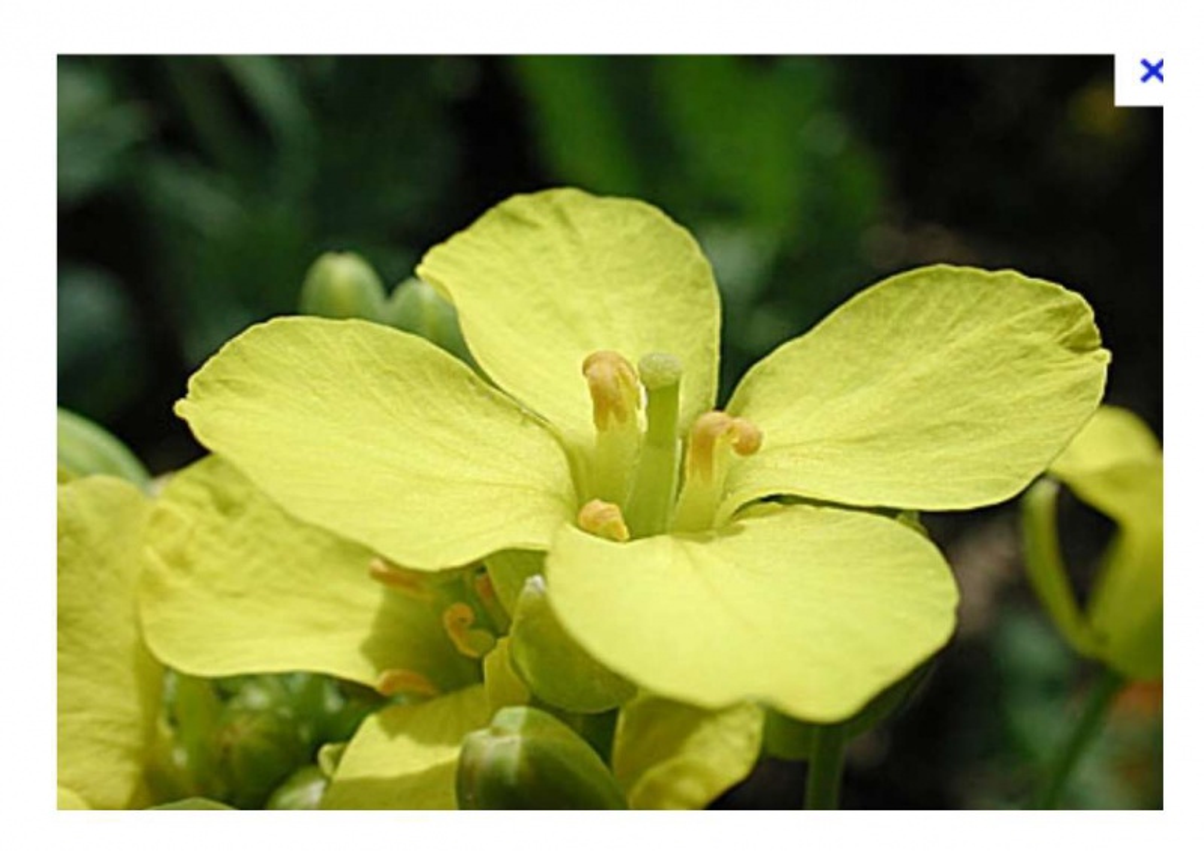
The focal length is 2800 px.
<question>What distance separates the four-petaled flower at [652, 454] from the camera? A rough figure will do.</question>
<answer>roughly 7 cm</answer>
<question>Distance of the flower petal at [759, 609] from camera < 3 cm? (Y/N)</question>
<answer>N</answer>
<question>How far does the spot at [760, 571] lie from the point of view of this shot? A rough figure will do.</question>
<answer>roughly 6 cm</answer>
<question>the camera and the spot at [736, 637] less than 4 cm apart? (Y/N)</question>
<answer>N</answer>
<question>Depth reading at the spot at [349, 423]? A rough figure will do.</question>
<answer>roughly 7 cm</answer>
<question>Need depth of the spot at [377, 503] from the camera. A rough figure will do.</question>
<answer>roughly 6 cm</answer>
